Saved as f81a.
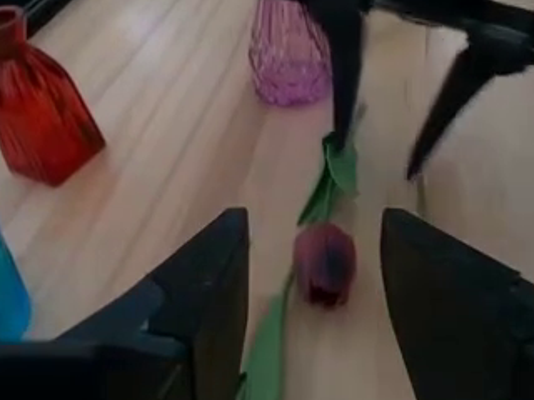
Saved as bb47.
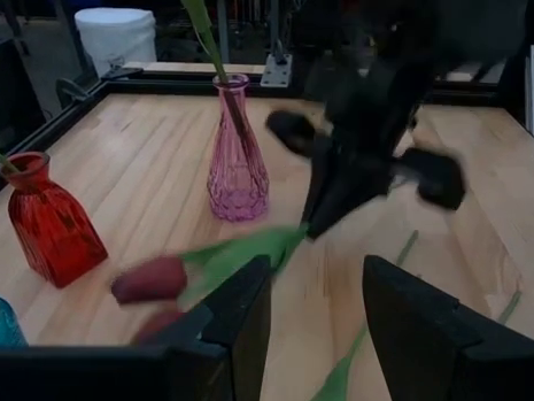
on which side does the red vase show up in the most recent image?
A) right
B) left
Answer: B
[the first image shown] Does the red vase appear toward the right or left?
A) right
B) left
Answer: B
